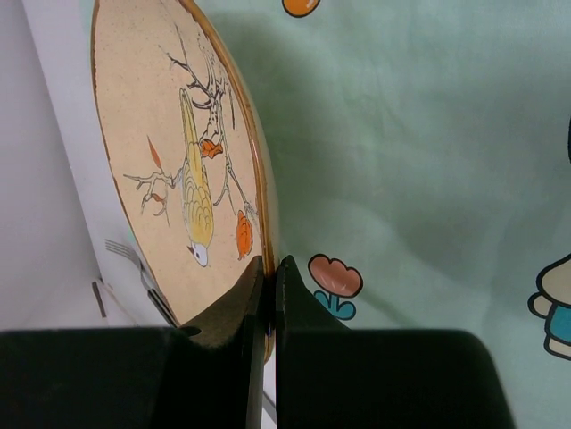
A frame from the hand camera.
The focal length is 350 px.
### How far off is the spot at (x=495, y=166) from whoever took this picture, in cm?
About 11.6 cm

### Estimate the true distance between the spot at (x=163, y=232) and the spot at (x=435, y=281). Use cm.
About 17.7 cm

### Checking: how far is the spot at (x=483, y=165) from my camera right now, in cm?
About 11.9 cm

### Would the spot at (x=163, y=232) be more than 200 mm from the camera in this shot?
Yes

